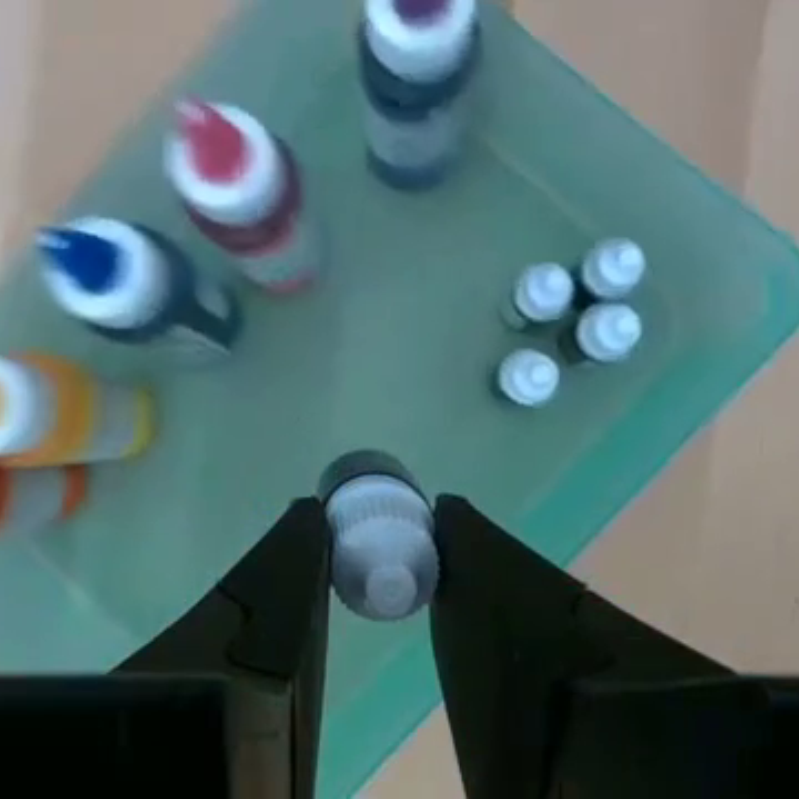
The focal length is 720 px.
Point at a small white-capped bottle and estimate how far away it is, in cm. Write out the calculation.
Location: (540, 300)
Opposite edges: (530, 268), (543, 322)
Apparent size = sqrt((543 - 530)**2 + (322 - 268)**2) = 56 px
Actual size ~ 1.8 cm
Depth = focal length * actual size / apparent size = 720 * 1.8 / 56 = 23.1 cm
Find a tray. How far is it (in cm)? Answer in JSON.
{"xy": [367, 356], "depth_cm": 27.5}
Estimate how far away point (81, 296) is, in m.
0.186
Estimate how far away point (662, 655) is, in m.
0.061
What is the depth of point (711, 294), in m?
0.262
